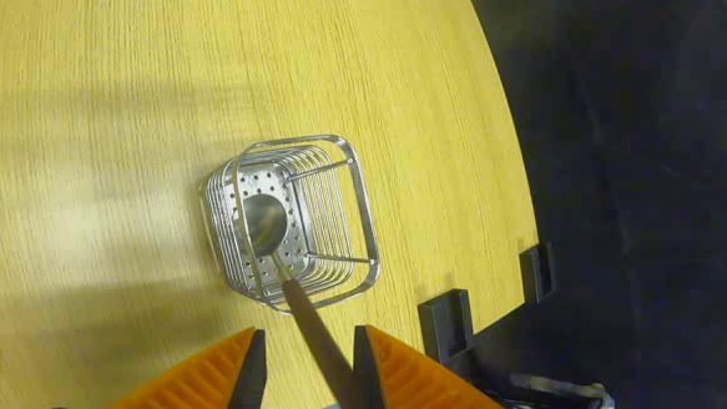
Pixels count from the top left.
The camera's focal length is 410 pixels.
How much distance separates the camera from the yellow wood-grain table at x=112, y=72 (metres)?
0.26 m
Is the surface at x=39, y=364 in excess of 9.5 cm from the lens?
yes
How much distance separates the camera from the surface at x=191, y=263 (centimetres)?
29 cm
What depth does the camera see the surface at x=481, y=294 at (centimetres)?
47 cm
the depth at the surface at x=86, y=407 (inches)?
9 in
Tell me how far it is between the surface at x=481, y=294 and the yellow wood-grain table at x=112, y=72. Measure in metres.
0.47 m
